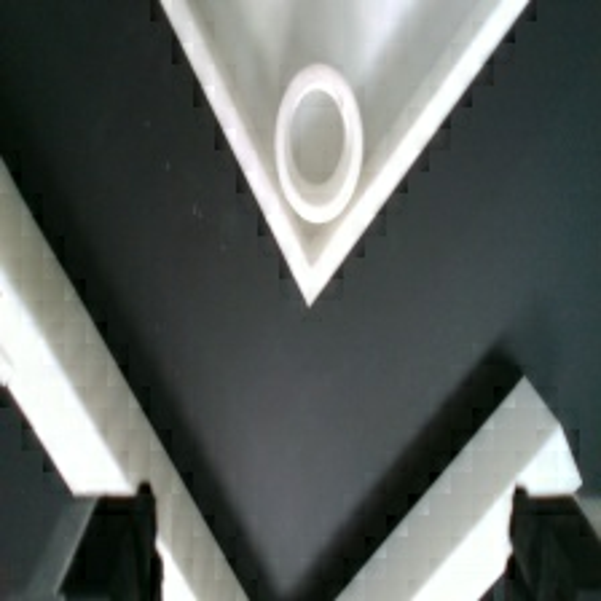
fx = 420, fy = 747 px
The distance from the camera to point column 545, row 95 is 0.183m.
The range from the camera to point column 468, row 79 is 0.151m.
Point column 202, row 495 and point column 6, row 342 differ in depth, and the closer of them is point column 6, row 342.
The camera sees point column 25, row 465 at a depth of 0.204m.
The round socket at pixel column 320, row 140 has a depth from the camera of 0.180m.
